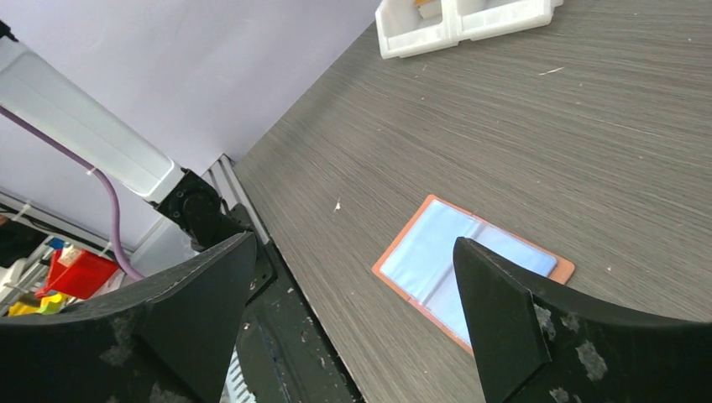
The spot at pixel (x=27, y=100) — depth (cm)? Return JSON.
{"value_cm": 32.8}
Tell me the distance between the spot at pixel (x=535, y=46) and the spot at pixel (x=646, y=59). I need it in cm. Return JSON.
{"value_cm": 12.0}
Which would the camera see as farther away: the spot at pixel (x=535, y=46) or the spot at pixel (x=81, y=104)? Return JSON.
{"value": "spot at pixel (x=535, y=46)"}
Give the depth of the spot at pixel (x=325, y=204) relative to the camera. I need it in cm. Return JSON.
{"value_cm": 49.4}
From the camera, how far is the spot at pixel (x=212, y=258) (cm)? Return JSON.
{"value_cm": 11.3}
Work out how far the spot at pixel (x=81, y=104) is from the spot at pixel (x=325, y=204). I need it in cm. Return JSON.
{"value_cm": 28.6}
